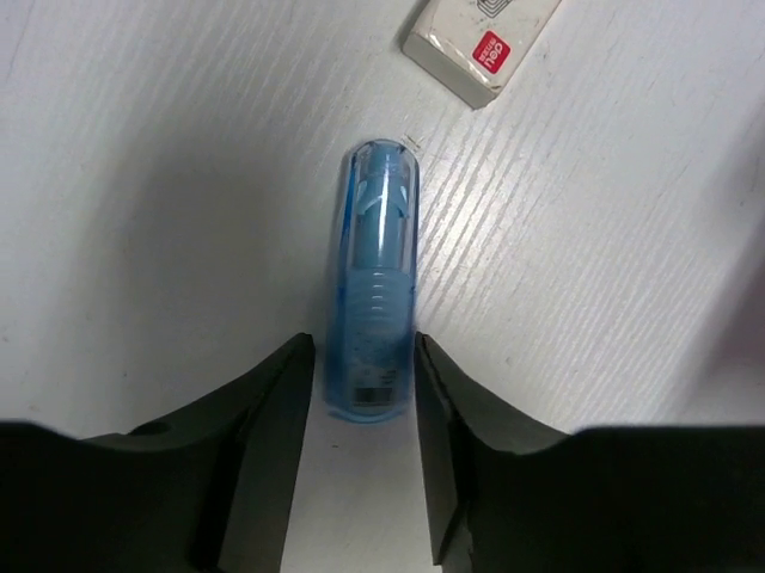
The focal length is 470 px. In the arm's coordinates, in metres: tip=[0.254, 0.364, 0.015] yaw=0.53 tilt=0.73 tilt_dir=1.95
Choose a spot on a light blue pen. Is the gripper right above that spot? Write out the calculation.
Light blue pen: at (371, 340)
Where the gripper would land: (363, 345)
Gap right in the image ~ 0.003 m
Gap up in the image ~ 0.004 m
Image right, in the arm's axes = (cos(yaw), sin(yaw)) = (cos(0.53), sin(0.53)) = (0.863, 0.506)
Image up, in the arm's axes = (-sin(yaw), cos(yaw)) = (-0.506, 0.863)
Move = gap right * image right + gap up * image up = 0.003 * (0.863, 0.506) + 0.004 * (-0.506, 0.863) = (0.001, 0.005) m
New position = tip + move = (0.254, 0.364) + (0.001, 0.005) = (0.255, 0.369) m
Distance to move = sqrt(0.001**2 + 0.005**2) = 0.005 m
Lined up (within 0.02 m)? 0.005 < 0.02, so yes
